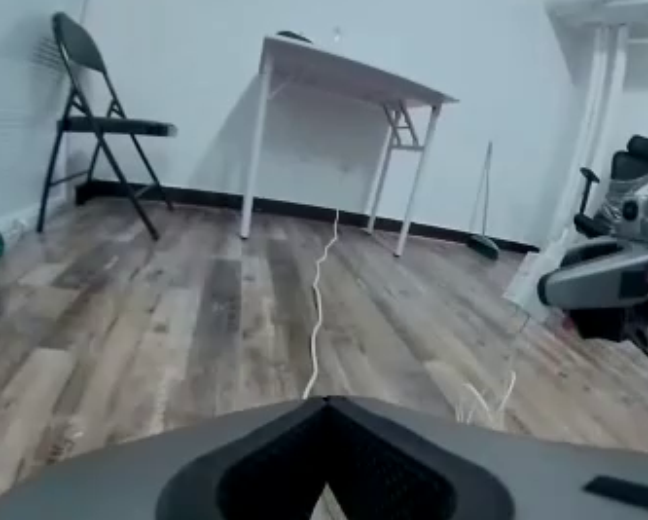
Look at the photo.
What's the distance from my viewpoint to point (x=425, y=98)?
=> Approximately 1.150m.
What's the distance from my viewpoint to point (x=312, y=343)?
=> Approximately 0.652m.
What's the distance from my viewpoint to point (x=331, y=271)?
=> Approximately 1.082m.
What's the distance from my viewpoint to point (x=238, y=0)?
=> Approximately 1.163m.
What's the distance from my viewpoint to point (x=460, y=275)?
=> Approximately 1.371m.
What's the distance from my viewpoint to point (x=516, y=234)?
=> Approximately 2.297m.
